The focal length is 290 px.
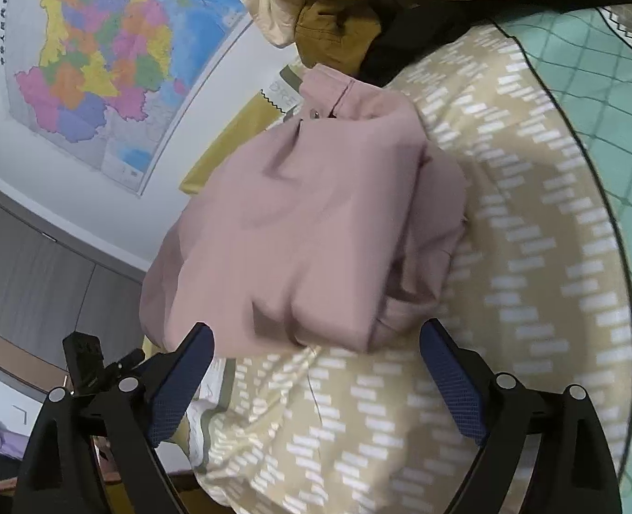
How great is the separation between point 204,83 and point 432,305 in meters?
0.525

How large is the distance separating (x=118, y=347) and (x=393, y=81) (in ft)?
5.008

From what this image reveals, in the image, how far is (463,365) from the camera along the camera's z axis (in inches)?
3.05

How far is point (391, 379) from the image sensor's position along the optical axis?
12.0cm

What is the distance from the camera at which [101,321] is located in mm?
1112

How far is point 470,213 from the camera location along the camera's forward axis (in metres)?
0.122

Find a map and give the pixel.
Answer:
[104, 50]

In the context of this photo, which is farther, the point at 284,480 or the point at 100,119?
the point at 100,119

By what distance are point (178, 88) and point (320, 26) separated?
0.389 m

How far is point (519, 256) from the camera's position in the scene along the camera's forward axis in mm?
96

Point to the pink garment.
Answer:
[315, 234]

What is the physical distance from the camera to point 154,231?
99.9 cm

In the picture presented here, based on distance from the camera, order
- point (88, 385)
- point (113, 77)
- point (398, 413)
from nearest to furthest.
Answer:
1. point (398, 413)
2. point (88, 385)
3. point (113, 77)

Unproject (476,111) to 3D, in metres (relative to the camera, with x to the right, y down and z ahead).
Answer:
(0.096, -0.086, 0.135)

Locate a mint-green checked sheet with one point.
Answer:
(630, 143)

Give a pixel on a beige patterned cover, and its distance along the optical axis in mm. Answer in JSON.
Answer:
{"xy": [524, 234], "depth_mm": 97}

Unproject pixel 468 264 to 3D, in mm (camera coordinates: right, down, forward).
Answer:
(68, 4, 115)

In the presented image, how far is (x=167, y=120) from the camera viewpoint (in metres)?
0.511

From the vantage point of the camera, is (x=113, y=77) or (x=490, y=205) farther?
(x=113, y=77)

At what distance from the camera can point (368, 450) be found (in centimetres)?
10.9

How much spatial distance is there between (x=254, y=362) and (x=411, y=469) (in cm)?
14.1
